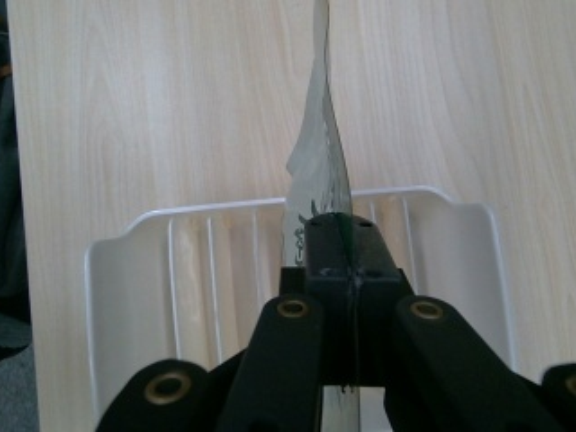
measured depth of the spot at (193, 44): 32.6 cm
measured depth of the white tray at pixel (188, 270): 30.9 cm
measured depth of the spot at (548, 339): 31.1 cm
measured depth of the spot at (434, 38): 32.6 cm
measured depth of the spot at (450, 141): 32.1 cm
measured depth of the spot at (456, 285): 27.1 cm
